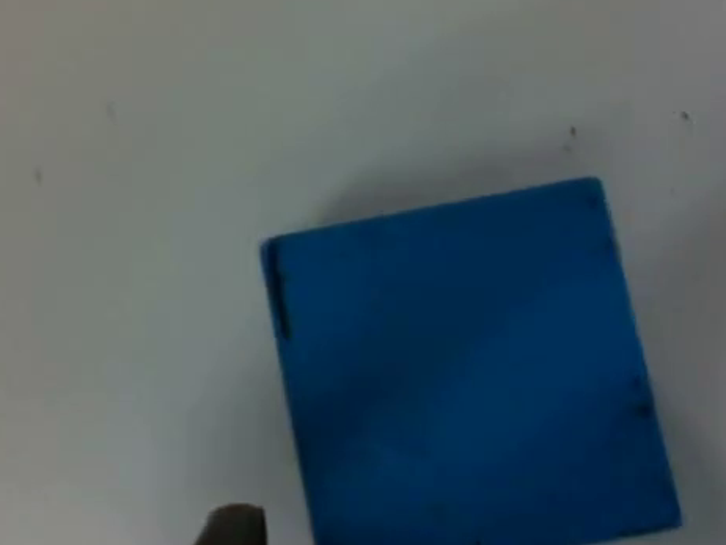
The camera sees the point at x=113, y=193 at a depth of 7.5 inches.
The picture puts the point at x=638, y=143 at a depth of 7.7 inches.
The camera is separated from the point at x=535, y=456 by 5.3 inches.
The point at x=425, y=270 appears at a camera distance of 5.5 inches.
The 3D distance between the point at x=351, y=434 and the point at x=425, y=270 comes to 1.0 inches.
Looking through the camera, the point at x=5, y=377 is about 7.2 inches away.
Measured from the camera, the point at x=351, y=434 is 5.3 inches away.
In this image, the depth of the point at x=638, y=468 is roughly 5.3 inches.
